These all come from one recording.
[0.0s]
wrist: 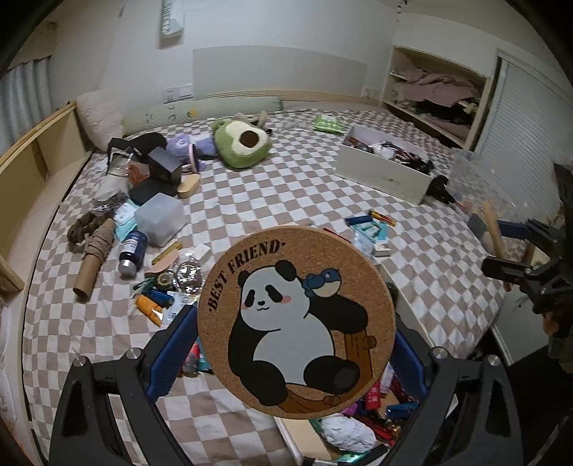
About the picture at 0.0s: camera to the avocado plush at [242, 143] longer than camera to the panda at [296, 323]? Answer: Yes
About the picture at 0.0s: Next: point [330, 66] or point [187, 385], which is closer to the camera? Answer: point [187, 385]
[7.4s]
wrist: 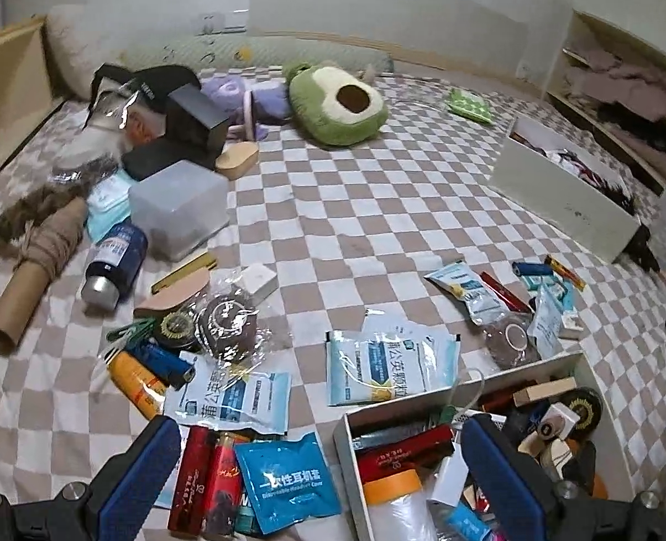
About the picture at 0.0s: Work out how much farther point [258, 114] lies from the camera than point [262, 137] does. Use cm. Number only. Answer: 39.7
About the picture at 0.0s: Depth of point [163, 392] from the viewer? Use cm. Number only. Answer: 6.3
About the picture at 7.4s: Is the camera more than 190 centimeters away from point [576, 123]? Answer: No
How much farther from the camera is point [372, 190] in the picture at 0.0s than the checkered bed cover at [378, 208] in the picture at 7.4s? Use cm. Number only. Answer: 17.4
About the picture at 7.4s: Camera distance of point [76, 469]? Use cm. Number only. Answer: 16.9
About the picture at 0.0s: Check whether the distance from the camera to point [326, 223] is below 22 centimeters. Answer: No
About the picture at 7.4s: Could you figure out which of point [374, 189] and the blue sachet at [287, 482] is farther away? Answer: point [374, 189]
